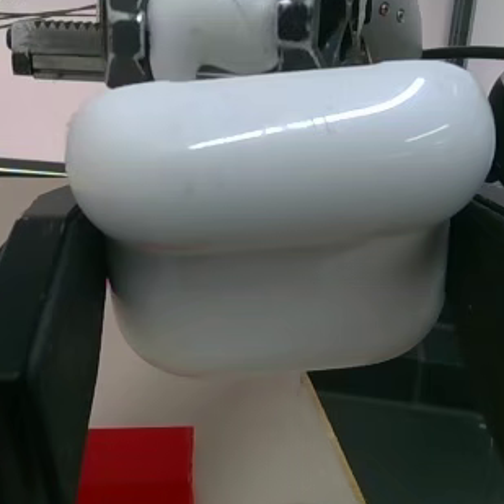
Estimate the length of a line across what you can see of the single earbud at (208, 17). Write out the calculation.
Physical span: about 2.2 cm
Endpoints: (145, 20), (277, 15)
Span in the image = sqrt((277 - 145)^2 + (20 - 15)^2) = 132 px
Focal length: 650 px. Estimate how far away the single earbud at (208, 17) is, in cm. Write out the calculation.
Distance from the camera = focal length * physical span / span in the image = 650 * 2.2 / 132 = 10.8 cm
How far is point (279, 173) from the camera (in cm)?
7.5
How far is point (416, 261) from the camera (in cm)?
8.8
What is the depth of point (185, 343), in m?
0.09
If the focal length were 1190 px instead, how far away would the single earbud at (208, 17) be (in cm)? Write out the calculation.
Distance from the camera = focal length * physical span / span in the image = 1190 * 2.2 / 132 = 19.8 cm
